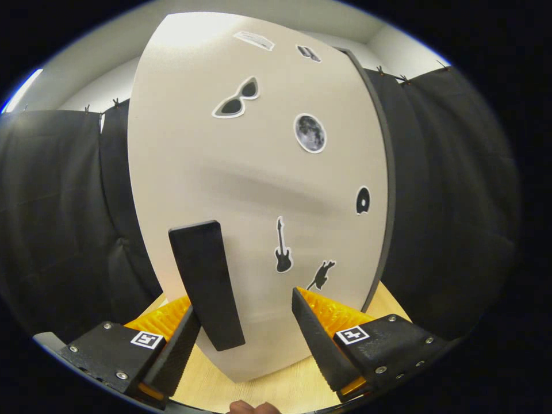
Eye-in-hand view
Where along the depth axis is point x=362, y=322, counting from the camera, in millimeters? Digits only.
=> 81
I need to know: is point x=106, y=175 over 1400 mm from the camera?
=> No
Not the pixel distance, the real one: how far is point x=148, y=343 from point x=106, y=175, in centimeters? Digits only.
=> 108.6
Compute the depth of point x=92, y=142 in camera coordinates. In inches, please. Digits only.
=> 23.7
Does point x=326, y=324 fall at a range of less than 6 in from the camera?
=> Yes
